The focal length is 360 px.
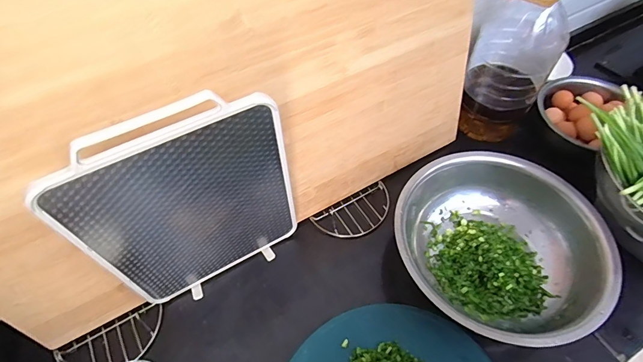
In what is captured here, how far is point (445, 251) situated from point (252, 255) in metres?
0.368

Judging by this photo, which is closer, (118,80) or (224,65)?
(118,80)

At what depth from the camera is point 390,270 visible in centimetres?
69.0

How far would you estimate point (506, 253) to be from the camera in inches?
26.07

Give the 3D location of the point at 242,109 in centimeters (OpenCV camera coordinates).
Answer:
(-9.3, -8.4, 42.5)

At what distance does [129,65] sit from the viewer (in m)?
0.419

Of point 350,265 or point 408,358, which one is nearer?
point 408,358

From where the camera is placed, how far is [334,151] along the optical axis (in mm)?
679

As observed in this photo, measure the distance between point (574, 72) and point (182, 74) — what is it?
2.958 feet

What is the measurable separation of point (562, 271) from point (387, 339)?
0.335 meters

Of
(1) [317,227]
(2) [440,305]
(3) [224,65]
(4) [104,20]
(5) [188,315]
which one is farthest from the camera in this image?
(1) [317,227]

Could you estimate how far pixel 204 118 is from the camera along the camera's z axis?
40.9cm

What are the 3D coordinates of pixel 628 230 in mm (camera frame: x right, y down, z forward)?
(512, 82, 605)

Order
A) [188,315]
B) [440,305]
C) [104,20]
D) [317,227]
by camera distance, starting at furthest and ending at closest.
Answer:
[317,227] → [188,315] → [440,305] → [104,20]

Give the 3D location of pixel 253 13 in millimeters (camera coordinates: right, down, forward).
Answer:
(-85, -210, 454)

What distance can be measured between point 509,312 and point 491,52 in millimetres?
550

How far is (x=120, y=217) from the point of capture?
0.450 m

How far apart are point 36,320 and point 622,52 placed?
1649mm

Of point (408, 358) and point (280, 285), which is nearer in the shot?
point (408, 358)

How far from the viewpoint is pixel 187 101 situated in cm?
39.0

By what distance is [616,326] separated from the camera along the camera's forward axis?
1.986ft

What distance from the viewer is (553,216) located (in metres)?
0.662

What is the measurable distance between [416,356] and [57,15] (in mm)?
644
